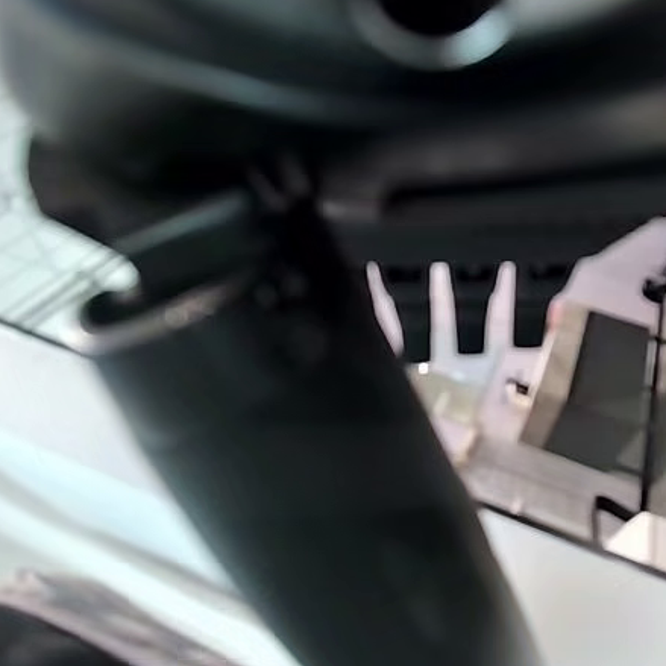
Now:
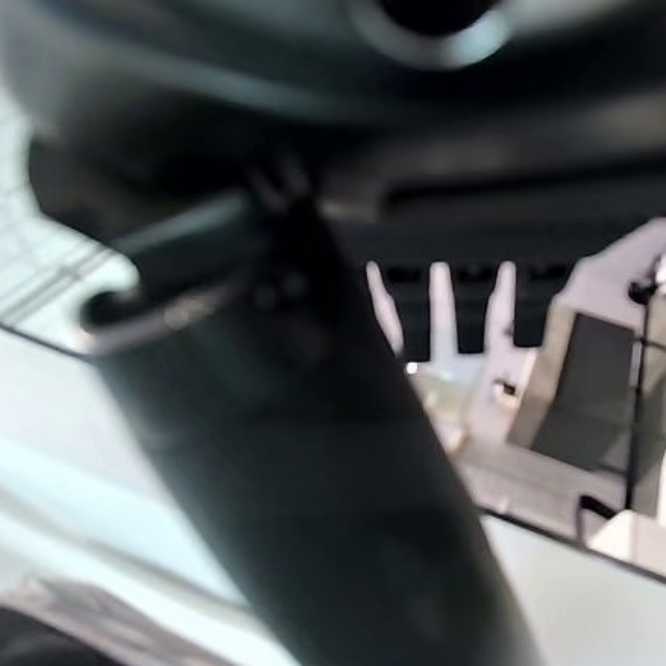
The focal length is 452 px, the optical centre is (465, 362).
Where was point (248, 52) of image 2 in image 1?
on the gripper
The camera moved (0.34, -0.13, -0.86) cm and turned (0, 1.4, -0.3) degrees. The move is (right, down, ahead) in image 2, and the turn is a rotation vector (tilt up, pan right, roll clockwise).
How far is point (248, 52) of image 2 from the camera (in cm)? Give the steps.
In image 1: it moves with the camera, so can't triangulate
Depth by eye: about 4.9 cm
